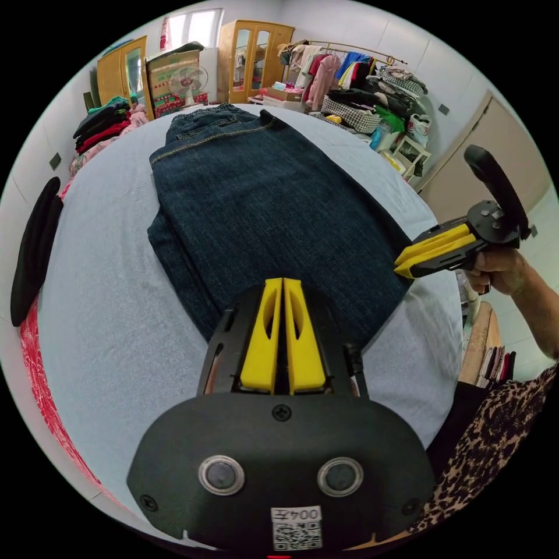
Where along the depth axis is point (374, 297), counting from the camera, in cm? 17.7 centimeters
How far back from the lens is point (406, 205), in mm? 288 millimeters
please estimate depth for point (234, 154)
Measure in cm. 20.4 centimeters
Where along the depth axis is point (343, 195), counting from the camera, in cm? 21.3 centimeters
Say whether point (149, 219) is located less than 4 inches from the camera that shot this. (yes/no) no
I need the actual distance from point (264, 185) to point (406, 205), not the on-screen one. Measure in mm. 325 millimeters
